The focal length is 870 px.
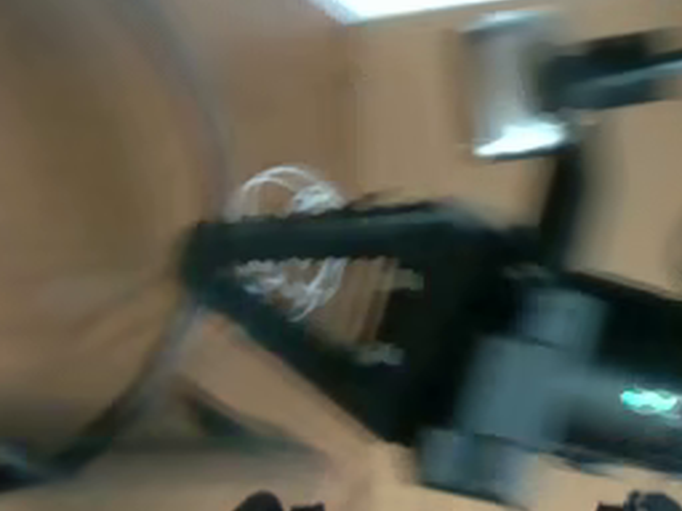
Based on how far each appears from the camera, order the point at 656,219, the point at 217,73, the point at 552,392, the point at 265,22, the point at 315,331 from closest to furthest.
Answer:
the point at 552,392
the point at 315,331
the point at 217,73
the point at 265,22
the point at 656,219

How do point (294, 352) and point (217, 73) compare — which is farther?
point (217, 73)

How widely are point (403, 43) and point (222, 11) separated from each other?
0.314 m

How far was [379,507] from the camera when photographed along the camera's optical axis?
1.033 m

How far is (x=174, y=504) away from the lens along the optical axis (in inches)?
25.27

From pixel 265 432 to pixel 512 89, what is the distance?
59.4cm

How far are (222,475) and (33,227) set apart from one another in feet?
0.917

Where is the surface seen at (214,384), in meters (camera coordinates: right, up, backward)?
(-0.097, -0.101, -0.703)

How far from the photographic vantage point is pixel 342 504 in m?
0.946

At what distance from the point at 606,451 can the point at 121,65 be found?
46.8 cm

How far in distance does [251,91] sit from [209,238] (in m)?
0.567

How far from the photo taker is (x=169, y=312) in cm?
65.2

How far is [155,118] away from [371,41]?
0.444 metres

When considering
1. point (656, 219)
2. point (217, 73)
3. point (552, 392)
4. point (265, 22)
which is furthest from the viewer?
point (656, 219)

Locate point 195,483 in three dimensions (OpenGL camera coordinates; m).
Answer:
(-0.106, -0.170, -0.670)

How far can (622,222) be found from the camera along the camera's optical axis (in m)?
0.920

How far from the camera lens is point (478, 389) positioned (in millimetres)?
228

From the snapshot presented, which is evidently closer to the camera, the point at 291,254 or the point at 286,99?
the point at 291,254

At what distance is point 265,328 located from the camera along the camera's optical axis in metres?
0.253

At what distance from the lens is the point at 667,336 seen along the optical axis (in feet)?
0.812

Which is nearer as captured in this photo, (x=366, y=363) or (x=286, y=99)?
(x=366, y=363)

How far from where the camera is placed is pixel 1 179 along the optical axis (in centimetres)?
50.2

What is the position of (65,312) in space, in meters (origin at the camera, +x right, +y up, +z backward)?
(-0.162, -0.034, -0.545)
